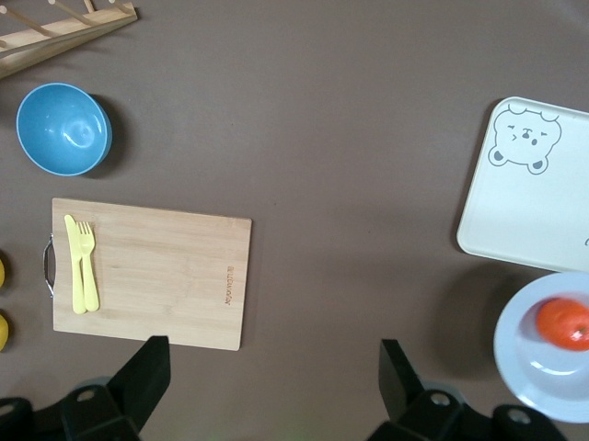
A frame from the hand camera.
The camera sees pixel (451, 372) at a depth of 66 cm.
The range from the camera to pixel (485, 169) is 60 cm.
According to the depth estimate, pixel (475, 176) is 60 cm from the camera.
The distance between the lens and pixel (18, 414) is 10 cm.
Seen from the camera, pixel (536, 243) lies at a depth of 62 cm.
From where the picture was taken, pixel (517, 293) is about 58 cm away.
